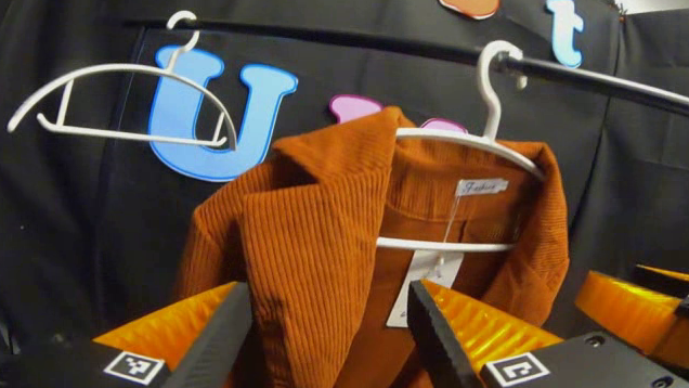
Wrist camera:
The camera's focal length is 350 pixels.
Prompt: What distance separates the spot at pixel (333, 25) from the camera, in metres?
Response: 0.694 meters

Prompt: farther from camera: the spot at pixel (465, 354) or the spot at pixel (52, 5)?
Response: the spot at pixel (52, 5)

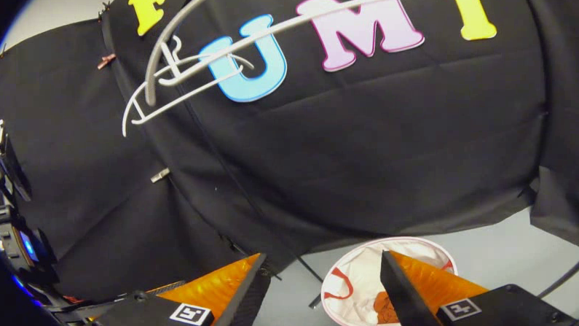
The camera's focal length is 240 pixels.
Prompt: What distance separates the spot at pixel (473, 261) from the camera, in metres?
Response: 0.736 meters

Prompt: farther from camera: the spot at pixel (489, 78) or the spot at pixel (459, 266)?
Response: the spot at pixel (459, 266)

